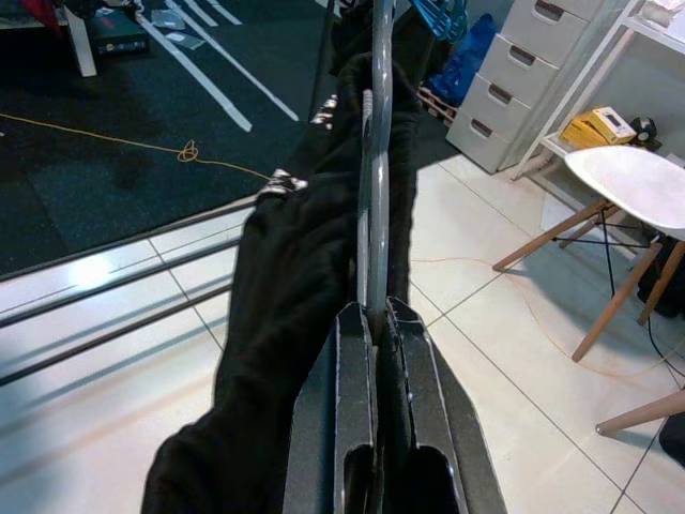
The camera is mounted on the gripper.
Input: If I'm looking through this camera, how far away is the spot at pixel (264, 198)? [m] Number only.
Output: 0.228
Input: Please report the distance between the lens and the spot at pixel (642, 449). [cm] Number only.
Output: 110.1
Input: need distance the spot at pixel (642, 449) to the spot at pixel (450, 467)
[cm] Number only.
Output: 135.8
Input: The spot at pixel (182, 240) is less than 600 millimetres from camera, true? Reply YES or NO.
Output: NO
